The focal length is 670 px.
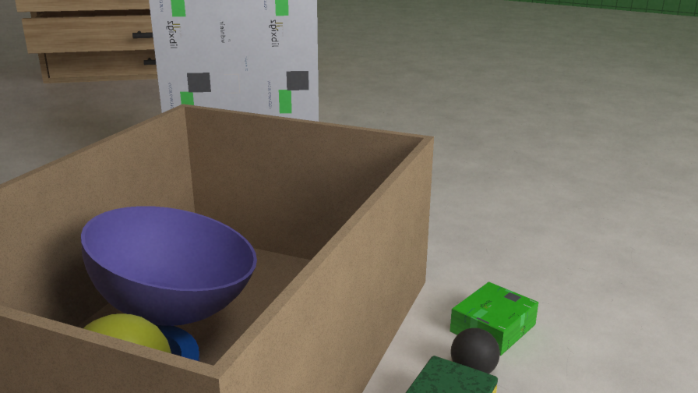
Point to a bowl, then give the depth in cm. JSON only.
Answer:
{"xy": [166, 262], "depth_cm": 64.0}

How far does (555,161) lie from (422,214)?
487 mm

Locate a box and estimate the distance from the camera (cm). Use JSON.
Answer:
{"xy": [495, 314], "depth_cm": 63.1}

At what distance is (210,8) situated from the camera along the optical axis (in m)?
0.798

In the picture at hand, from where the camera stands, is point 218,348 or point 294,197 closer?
point 218,348

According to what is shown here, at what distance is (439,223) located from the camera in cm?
87.2

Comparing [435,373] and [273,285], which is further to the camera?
[273,285]

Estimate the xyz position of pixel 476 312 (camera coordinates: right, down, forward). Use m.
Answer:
(0.122, 0.110, 0.634)

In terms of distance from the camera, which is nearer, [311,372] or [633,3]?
[311,372]

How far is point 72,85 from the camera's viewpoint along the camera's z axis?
59.30 inches

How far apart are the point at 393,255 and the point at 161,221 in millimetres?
227

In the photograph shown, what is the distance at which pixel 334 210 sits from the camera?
29.02 inches

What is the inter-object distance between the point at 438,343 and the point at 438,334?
0.59 inches

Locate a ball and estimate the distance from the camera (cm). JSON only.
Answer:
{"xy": [476, 350], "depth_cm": 56.8}

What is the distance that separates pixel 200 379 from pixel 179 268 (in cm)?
32.0

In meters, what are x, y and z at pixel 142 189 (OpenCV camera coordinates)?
(-0.221, -0.008, 0.714)

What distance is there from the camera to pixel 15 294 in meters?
0.575

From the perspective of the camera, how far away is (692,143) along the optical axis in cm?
116.5

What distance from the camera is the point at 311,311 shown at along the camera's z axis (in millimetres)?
432

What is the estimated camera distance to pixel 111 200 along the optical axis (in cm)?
67.1
